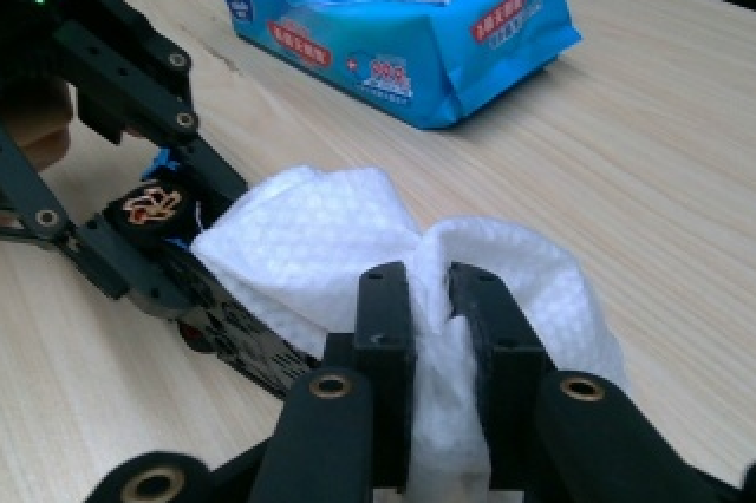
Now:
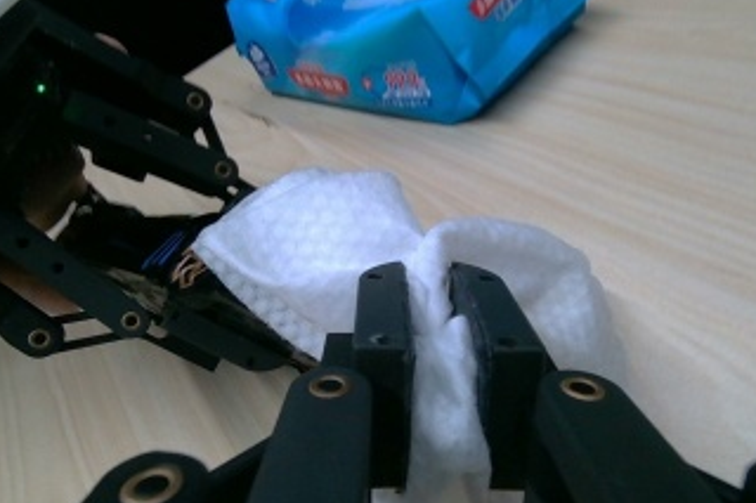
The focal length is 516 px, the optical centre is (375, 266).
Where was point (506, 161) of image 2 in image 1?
[468, 180]
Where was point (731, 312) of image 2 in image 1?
[631, 360]
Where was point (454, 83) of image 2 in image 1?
[437, 93]
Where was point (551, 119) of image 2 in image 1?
[512, 151]
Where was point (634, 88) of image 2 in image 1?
[584, 145]
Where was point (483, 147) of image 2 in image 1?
[448, 160]
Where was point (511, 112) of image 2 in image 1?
[476, 133]
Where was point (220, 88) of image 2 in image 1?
[176, 8]
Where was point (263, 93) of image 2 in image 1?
[227, 31]
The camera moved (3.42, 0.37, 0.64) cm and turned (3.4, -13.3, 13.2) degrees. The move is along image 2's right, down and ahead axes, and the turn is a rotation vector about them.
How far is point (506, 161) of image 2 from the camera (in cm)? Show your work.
Same point in image 1: (468, 180)
Lens distortion: small
With the camera's turn undone = (468, 180) rotated by (-3.4, 13.3, -13.2) degrees = (576, 172)
Shift in x = 576 - 506 = 70 px
Pixels from centre = 576 - 375 = 201 px
Depth = (focal length * move right - pixels from centre * move ahead) / shift = (516 * 3.42 - 201 * 0.64) / 70 = (1764.72 - 128.64) / 70 = 1636.08 / 70 = 23.4 cm
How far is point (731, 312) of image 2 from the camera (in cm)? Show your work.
Same point in image 1: (631, 360)
Lens distortion: small
With the camera's turn undone = (631, 360) rotated by (-3.4, 13.3, -13.2) degrees = (829, 323)
Shift in x = 829 - 731 = 98 px
Pixels from centre = 829 - 375 = 454 px
Depth = (focal length * move right - pixels from centre * move ahead) / shift = (516 * 3.42 - 454 * 0.64) / 98 = (1764.72 - 290.56) / 98 = 1474.16 / 98 = 15.0 cm
